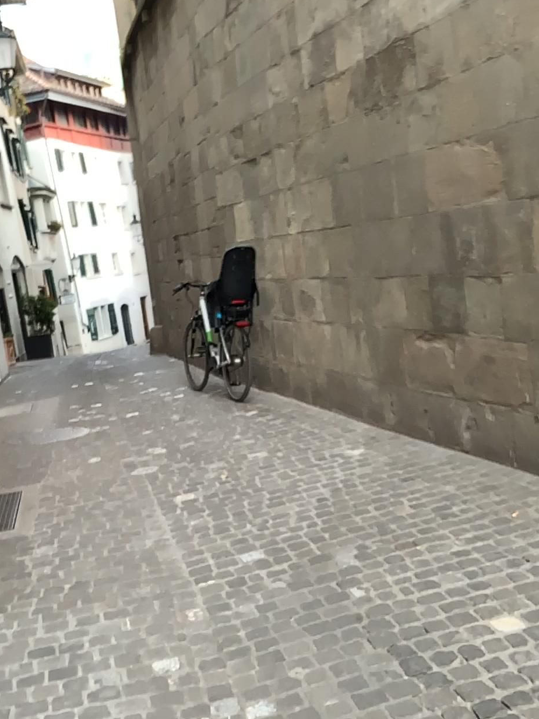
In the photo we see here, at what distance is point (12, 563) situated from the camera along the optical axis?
4.59m

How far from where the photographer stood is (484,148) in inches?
184

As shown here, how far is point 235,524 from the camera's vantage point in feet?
15.6

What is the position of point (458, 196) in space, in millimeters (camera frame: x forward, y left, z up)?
(4897, -970, 836)

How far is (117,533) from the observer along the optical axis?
4.91 meters

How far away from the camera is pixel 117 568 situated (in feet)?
14.3

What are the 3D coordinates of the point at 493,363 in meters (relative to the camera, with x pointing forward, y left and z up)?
(4.92, -1.16, -0.02)

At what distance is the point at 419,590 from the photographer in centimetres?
358

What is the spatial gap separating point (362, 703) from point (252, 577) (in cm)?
122

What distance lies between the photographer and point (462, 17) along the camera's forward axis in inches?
191

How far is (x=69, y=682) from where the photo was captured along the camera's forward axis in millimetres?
3212

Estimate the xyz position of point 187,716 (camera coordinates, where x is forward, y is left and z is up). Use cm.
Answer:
(291, 26, -112)

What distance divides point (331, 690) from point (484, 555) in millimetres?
1111

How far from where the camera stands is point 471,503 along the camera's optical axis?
4.48m
